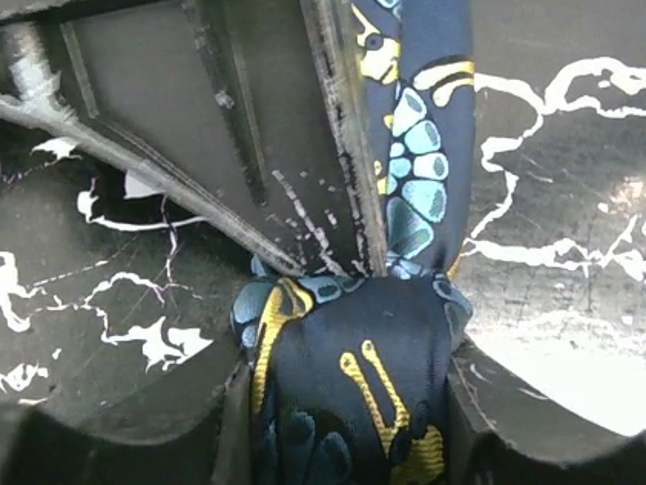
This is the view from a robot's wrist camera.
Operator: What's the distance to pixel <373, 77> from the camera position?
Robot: 154mm
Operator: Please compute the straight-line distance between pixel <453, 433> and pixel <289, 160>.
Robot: 63mm
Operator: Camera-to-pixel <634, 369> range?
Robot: 147mm
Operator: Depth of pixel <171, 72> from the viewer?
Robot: 121mm
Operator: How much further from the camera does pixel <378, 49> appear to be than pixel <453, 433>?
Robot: 61mm
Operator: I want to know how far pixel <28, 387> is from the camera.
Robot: 155mm
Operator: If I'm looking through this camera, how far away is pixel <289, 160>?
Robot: 124mm
